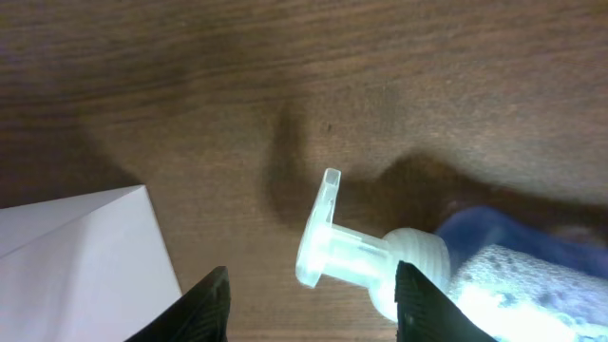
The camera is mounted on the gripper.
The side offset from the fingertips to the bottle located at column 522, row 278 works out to 8.4 centimeters to the right.
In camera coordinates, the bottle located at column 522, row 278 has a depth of 11.6 centimeters.
